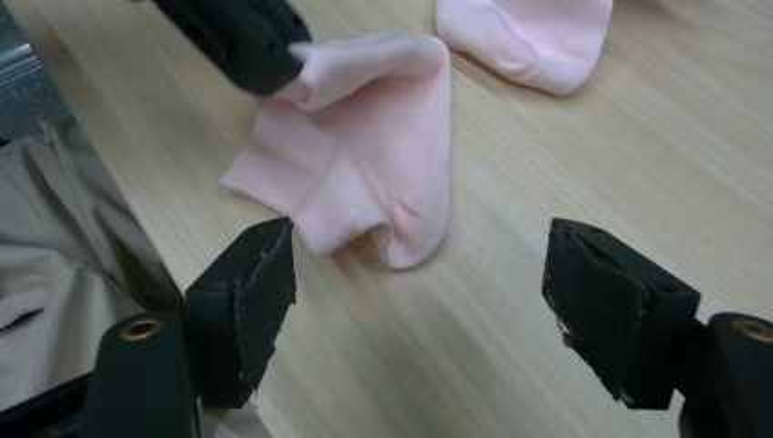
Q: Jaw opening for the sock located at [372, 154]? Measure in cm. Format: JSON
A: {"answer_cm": 8.5}
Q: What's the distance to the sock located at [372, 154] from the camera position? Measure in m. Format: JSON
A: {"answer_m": 0.156}
